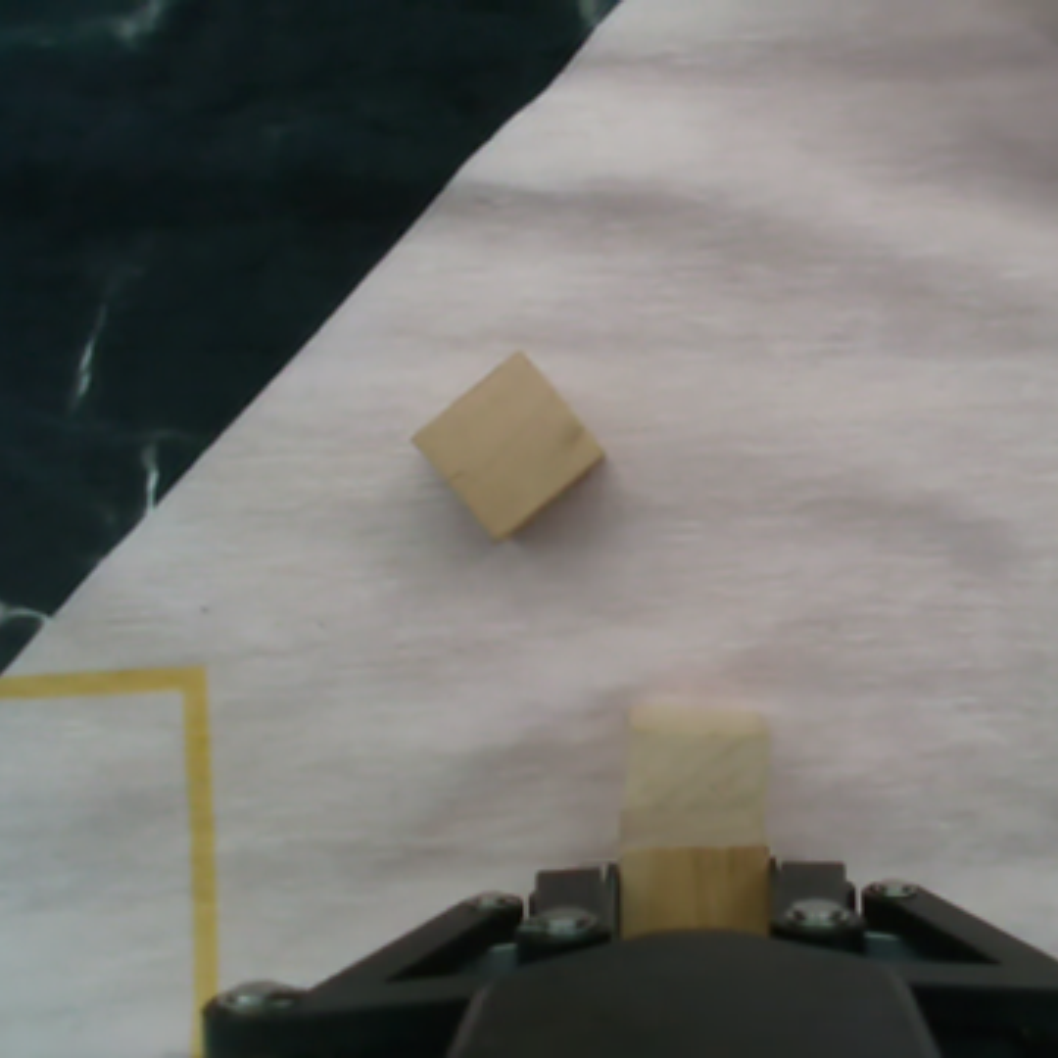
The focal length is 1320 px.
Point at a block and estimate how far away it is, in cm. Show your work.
Location: (512, 451)
Opposite edges: (456, 491), (562, 403)
Span in pixels = sqrt((562 - 456)^2 + (491 - 403)^2) = 138 px
Actual span: about 2.9 cm
Depth = focal length * actual span / span in pixels = 1320 * 2.9 / 138 = 27.7 cm
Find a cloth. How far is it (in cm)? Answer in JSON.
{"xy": [936, 265], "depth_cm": 31.3}
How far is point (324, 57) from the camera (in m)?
0.31
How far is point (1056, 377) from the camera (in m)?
0.32
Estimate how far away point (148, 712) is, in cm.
30.5
